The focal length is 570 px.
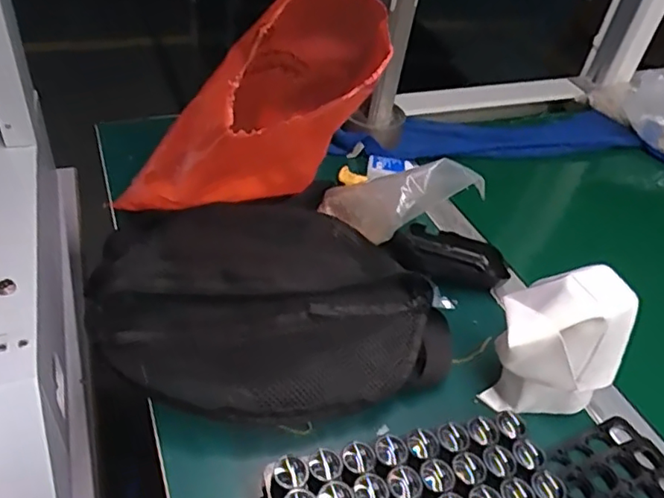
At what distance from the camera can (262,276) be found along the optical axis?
0.52 m

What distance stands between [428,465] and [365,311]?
147 millimetres

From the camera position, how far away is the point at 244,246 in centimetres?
52.3

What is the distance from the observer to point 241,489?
427 millimetres

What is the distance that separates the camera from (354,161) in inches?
29.00

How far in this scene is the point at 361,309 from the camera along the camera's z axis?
0.49 meters

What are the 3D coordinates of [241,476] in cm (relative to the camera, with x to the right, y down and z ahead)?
(-6.9, 17.3, 42.8)

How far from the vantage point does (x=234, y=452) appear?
0.43 meters

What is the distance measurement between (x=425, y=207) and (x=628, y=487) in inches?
11.49

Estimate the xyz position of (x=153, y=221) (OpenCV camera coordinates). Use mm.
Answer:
(-182, -28, 565)

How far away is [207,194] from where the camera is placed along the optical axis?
1.726ft

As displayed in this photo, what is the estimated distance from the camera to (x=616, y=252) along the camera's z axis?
3.132 feet

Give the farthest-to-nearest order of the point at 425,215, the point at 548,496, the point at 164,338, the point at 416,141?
the point at 416,141 → the point at 425,215 → the point at 164,338 → the point at 548,496

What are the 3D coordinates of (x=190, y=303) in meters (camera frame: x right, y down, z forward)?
(-0.126, 0.048, 0.496)

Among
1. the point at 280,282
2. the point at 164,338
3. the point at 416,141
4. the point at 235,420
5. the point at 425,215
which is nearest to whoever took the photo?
the point at 235,420

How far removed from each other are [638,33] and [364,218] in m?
0.64

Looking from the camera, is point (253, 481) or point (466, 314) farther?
point (466, 314)

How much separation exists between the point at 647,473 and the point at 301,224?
350 millimetres

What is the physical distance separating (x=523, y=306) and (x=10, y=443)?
0.43m

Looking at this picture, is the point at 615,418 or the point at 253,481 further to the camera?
the point at 615,418

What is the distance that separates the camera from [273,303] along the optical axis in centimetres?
50.2

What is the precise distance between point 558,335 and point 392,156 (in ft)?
1.18

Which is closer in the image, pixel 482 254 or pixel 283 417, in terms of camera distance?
pixel 283 417
